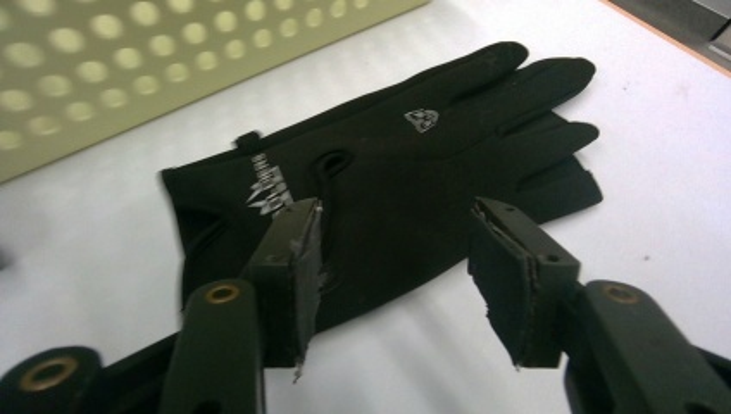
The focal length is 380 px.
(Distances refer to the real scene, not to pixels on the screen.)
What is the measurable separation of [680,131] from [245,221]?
0.710 ft

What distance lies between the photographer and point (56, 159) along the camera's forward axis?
177 mm

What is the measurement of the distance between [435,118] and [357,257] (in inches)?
3.05

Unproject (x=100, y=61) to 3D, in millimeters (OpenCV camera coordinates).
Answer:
(-109, -60, 154)

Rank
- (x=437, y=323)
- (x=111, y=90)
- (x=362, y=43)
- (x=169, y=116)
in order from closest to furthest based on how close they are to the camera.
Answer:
1. (x=437, y=323)
2. (x=111, y=90)
3. (x=169, y=116)
4. (x=362, y=43)

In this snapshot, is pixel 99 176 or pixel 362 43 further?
pixel 362 43

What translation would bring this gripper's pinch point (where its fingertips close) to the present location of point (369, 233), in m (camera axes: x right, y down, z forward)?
(-0.007, 0.004, 0.032)

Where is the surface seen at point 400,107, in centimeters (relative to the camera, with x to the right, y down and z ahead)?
(1.7, -4.7, 18.0)

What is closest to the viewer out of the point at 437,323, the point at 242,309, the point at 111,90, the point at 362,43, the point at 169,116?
the point at 242,309

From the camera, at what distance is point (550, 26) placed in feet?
0.749

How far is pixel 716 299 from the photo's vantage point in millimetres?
148

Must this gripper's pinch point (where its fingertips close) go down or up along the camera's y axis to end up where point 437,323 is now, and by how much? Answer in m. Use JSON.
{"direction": "down", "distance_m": 0.038}

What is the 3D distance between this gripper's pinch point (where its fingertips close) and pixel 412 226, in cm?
3.7

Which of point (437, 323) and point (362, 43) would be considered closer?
point (437, 323)

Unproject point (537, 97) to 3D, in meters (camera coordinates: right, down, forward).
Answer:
(0.087, -0.055, 0.189)

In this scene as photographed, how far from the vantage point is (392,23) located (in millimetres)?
228

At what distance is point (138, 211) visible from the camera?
0.167m

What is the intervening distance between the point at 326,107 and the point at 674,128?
180mm

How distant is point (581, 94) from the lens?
0.202m

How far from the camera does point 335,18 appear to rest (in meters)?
0.206

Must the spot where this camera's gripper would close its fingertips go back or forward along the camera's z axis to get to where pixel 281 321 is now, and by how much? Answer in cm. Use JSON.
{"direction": "back", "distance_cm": 4.1}

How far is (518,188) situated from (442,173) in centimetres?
3.4

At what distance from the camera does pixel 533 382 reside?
134mm

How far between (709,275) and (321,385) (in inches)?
6.40

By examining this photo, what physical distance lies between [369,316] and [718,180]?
177 mm

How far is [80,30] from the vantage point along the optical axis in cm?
14.1
